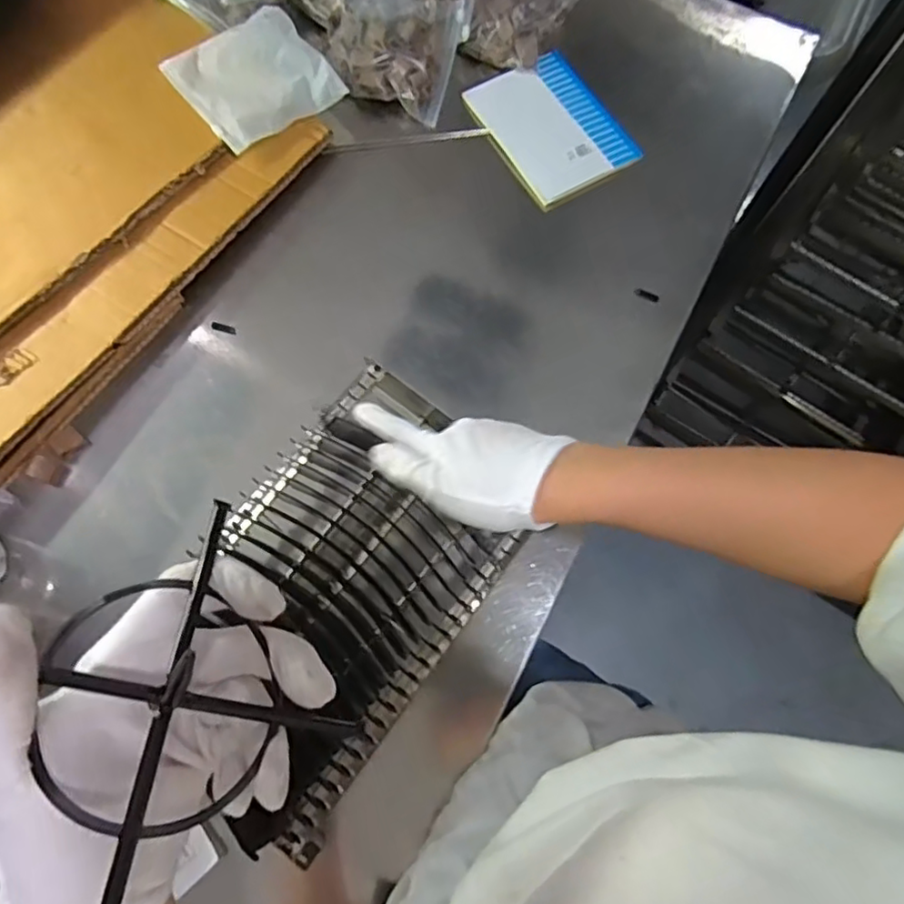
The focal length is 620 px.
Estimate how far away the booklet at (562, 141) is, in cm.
67.1
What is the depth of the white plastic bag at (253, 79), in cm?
65.0
